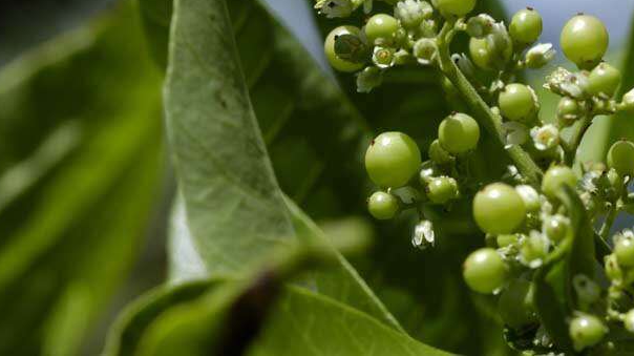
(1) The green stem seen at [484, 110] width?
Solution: 2 millimetres
